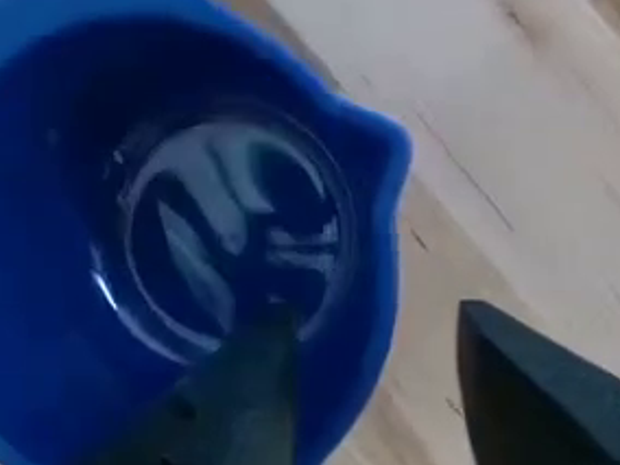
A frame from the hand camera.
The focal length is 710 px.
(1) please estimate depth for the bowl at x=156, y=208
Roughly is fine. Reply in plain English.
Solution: In this image, the depth of the bowl at x=156, y=208 is roughly 14 cm.
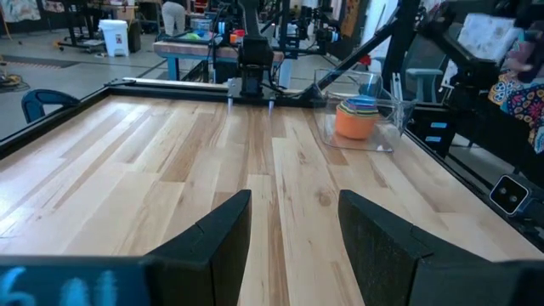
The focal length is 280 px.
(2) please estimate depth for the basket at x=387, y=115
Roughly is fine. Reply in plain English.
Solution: In this image, the depth of the basket at x=387, y=115 is roughly 52 cm.
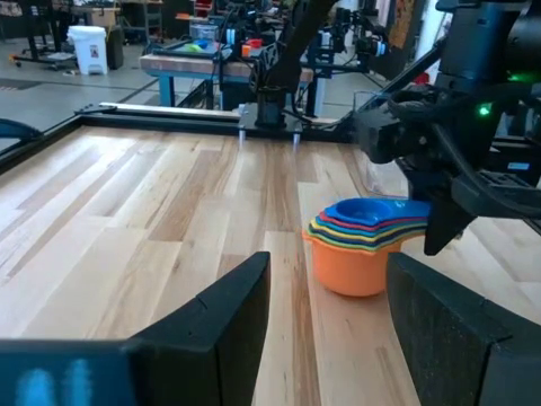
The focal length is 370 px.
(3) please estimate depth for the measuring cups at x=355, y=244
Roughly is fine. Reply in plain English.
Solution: In this image, the depth of the measuring cups at x=355, y=244 is roughly 30 cm.
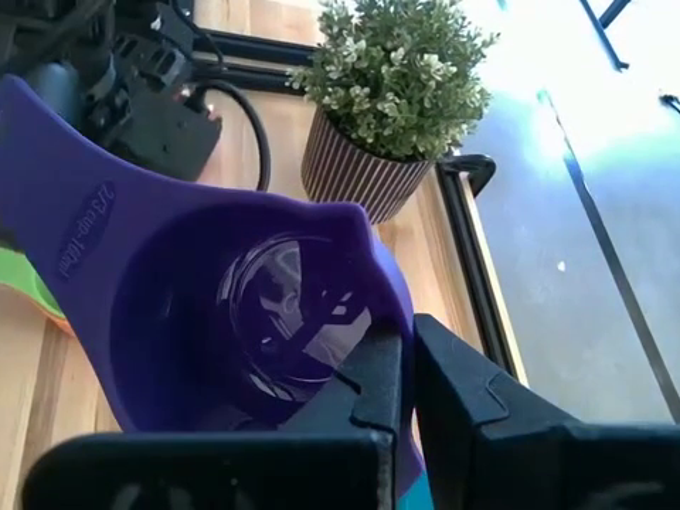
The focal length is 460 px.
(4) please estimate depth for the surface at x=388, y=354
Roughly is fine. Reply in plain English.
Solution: In this image, the depth of the surface at x=388, y=354 is roughly 8 cm.
